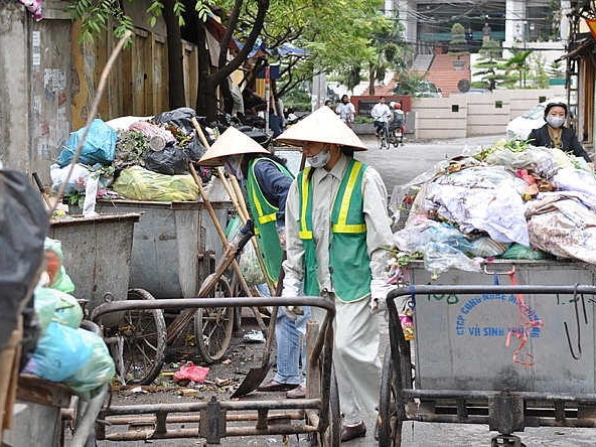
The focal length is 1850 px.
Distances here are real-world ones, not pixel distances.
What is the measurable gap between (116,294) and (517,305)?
4.52 meters

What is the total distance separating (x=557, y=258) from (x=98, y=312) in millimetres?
2084

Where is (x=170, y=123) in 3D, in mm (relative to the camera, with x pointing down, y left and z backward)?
(-895, 1138, -16564)

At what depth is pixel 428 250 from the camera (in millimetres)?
8212

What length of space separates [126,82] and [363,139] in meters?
50.4

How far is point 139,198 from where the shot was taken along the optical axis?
14.1 meters

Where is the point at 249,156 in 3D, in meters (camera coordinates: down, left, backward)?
(-0.43, 0.31, -11.89)

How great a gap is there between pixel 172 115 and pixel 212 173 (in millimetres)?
1351

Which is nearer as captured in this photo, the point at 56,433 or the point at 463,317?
the point at 56,433

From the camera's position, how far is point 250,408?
7.36 m

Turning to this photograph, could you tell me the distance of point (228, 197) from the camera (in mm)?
15062

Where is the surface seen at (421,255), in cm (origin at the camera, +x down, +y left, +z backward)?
(14, -55, -829)

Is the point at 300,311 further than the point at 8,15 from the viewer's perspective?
No

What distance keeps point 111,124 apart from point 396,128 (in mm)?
48656

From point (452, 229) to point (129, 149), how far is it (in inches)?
277

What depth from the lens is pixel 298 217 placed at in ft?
33.5

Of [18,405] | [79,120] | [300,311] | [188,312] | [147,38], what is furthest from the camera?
[147,38]

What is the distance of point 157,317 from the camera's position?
488 inches

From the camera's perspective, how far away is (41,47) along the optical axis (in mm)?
17516

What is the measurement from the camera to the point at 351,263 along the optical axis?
32.7 feet

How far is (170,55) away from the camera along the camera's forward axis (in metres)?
24.1

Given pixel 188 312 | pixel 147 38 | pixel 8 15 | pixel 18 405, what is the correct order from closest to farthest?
pixel 18 405, pixel 188 312, pixel 8 15, pixel 147 38

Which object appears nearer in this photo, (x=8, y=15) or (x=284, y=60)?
(x=8, y=15)
